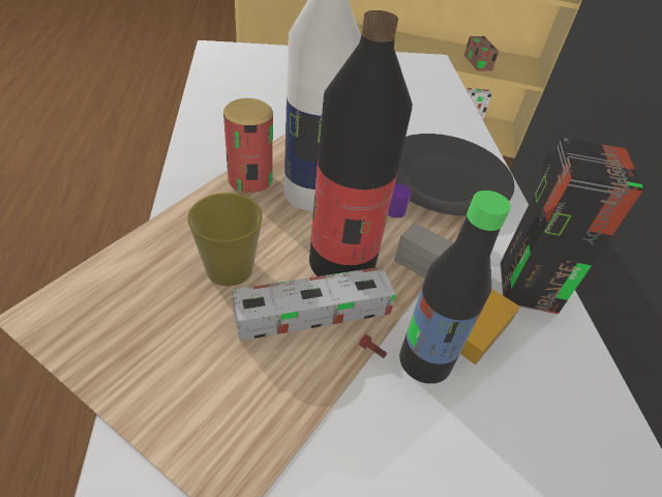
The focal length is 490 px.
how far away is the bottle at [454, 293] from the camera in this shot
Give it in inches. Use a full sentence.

The distance between the camera and the bottle at [454, 293] comes out to 17.1 inches.

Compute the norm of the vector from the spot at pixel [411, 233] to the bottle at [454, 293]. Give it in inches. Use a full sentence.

Measured in 3D, the distance from the spot at pixel [411, 233] to the bottle at [454, 293] is 8.0 inches.

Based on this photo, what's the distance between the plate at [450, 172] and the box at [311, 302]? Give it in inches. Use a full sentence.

Between the plate at [450, 172] and the box at [311, 302], the distance is 15.2 inches.

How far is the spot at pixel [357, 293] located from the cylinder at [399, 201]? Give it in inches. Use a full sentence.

The vector from the spot at pixel [357, 293] to the cylinder at [399, 201] has a length of 7.5 inches.

